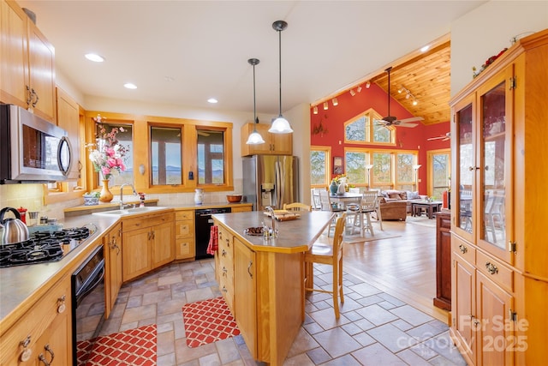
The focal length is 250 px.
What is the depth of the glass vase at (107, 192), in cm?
348.6
